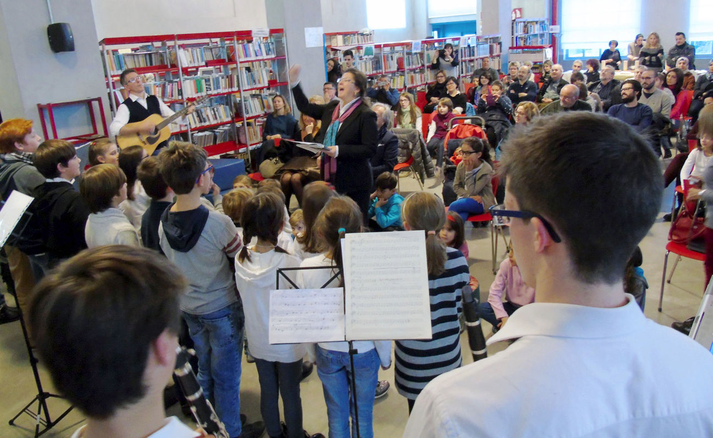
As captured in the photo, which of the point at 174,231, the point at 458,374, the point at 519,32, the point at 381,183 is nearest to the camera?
the point at 458,374

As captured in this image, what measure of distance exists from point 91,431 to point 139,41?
6.50m

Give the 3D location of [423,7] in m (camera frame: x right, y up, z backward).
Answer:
(2.16, 6.78, -17.33)

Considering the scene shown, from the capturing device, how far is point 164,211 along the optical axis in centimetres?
259

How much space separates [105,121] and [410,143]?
3.39 m

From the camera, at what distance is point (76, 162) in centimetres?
324

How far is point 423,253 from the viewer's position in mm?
1729

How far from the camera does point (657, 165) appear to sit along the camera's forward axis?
0.84 meters

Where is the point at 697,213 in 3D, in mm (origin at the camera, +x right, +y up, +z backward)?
(2112, 36, -3338)

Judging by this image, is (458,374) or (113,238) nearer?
(458,374)

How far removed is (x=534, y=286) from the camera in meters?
0.91

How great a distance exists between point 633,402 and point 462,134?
17.9 feet

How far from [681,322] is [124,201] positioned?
142 inches

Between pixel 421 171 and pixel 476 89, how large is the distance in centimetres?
431

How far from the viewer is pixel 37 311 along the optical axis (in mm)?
889

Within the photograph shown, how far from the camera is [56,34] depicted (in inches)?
202

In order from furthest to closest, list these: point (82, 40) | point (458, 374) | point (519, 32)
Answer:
1. point (519, 32)
2. point (82, 40)
3. point (458, 374)

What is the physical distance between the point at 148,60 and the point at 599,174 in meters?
7.20

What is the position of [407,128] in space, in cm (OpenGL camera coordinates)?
(68, 120, -714)

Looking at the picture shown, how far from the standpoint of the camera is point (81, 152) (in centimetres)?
513

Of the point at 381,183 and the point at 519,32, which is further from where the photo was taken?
the point at 519,32

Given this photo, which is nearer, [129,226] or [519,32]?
[129,226]

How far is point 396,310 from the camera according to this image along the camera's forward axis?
67.6 inches
